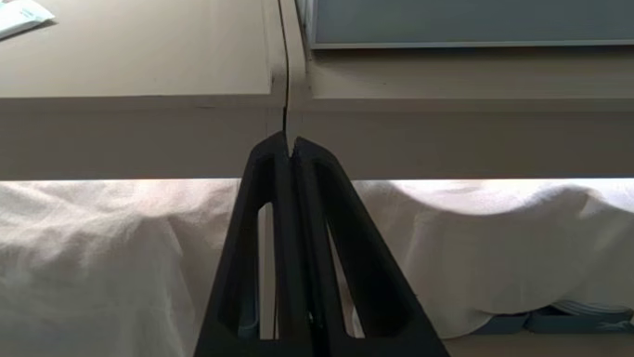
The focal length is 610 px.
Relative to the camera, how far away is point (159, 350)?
0.825 m

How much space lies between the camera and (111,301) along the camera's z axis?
31.97 inches

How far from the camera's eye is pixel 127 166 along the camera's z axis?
57.4 cm

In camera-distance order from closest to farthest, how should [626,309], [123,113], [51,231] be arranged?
[123,113], [51,231], [626,309]

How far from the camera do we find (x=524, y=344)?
96.3cm

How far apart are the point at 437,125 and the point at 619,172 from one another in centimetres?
20.6

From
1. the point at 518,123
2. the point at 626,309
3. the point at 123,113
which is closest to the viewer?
the point at 123,113

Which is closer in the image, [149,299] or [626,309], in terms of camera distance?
[149,299]

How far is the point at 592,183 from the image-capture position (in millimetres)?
863

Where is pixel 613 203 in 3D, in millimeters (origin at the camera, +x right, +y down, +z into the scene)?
(381, 33, 849)

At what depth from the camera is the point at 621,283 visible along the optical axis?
90.6 centimetres

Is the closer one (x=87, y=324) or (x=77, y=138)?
(x=77, y=138)

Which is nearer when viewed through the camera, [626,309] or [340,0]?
[340,0]

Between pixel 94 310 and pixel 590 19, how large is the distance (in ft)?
2.253

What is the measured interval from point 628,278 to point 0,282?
86.8 cm

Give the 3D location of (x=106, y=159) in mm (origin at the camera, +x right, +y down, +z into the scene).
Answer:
(-204, -18, 566)

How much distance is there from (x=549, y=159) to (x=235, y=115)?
310 millimetres

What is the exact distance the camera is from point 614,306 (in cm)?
94.4

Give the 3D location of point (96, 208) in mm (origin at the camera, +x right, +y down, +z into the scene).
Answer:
(-309, 42, 815)

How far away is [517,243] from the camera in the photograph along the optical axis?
86.1 cm

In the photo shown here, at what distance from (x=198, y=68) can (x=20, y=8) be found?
0.237m

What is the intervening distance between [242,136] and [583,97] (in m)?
0.308

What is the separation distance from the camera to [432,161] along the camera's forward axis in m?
0.609
